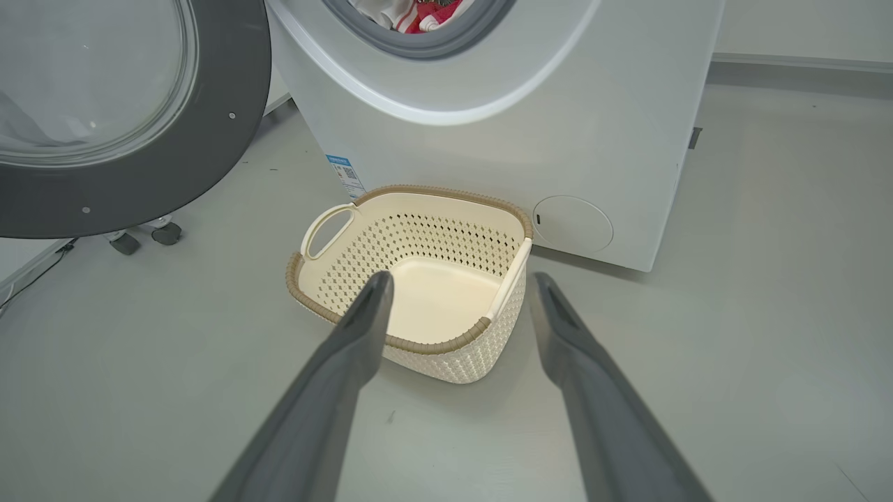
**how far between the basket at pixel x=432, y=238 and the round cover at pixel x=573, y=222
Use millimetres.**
about 205 mm

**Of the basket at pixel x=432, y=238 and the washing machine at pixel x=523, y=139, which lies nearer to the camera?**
the washing machine

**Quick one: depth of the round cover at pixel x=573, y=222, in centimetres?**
about 43.4 cm

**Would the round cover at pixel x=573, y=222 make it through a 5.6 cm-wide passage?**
no

